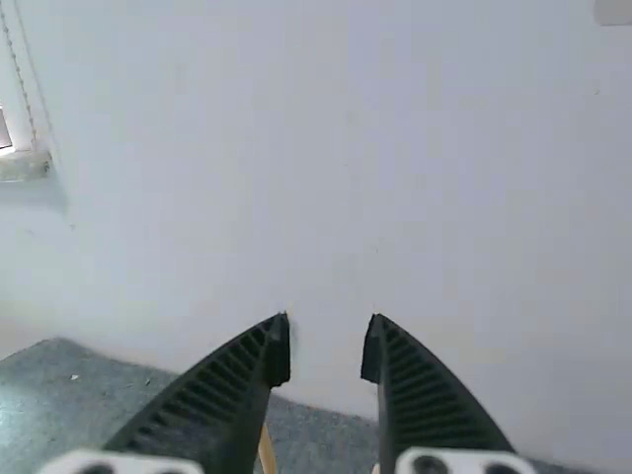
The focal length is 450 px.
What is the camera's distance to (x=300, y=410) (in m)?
0.51

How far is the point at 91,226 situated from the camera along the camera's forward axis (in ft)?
1.83

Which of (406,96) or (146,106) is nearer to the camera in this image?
(406,96)

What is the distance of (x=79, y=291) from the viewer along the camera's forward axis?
62.2cm

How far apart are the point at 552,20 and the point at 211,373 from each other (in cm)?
31.2

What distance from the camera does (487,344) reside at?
402mm

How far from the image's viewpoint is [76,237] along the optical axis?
1.896 ft

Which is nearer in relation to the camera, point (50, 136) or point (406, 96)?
point (406, 96)

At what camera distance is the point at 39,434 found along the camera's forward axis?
0.51 metres

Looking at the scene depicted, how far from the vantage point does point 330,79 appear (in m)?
0.36

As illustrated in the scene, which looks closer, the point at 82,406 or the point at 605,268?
the point at 605,268

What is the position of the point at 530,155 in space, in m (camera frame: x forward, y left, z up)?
(0.327, -0.159, 0.056)

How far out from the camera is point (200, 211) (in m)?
0.48

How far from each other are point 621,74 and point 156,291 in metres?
0.51

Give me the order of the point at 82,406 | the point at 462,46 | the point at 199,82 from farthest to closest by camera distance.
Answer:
the point at 82,406 > the point at 199,82 > the point at 462,46

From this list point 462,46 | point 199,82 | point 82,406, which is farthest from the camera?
point 82,406

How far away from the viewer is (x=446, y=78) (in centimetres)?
32.9

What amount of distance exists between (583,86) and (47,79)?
510mm

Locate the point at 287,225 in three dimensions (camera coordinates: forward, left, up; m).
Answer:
(0.440, 0.023, 0.006)

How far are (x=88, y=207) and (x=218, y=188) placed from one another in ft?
0.65

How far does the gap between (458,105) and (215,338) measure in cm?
38.1

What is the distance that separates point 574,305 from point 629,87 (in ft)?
0.55

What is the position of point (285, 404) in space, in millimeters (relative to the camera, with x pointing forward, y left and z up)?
(521, 29, -199)
